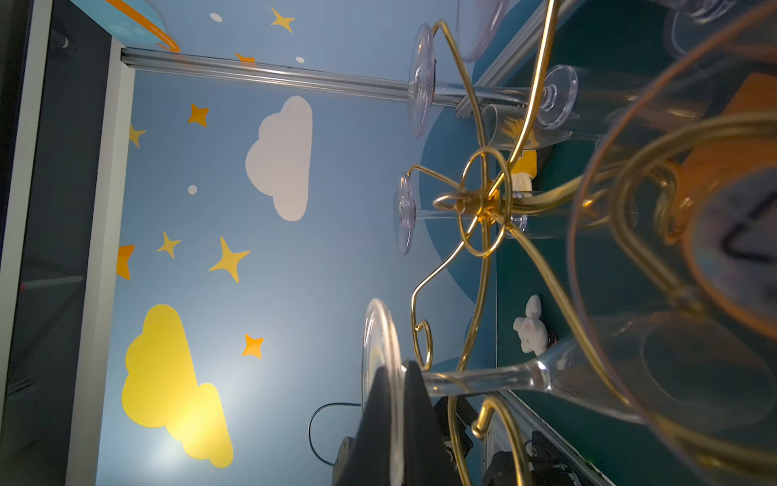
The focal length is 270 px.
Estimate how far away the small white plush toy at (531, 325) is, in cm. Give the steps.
True size ≈ 5.8 cm
Edge pixels: (515, 330), (543, 323)
Size in pixels = sqrt((543 - 515)^2 + (330 - 323)^2) = 29 px
Distance from the camera = focal length * true size / size in pixels = 270 * 5.8 / 29 = 54.0 cm
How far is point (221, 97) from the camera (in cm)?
70.6
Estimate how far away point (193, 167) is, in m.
0.687
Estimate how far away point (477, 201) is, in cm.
14.4
